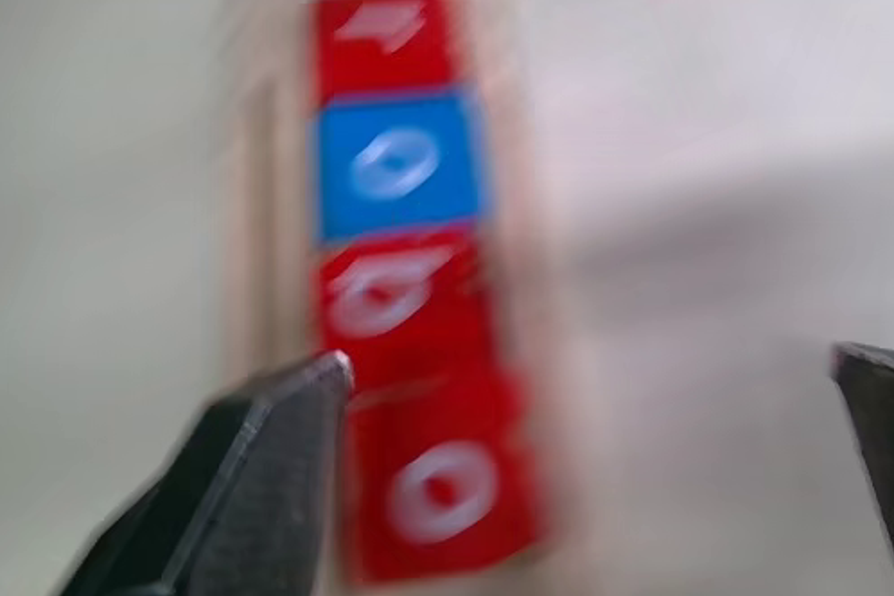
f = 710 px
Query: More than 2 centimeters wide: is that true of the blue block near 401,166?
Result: yes
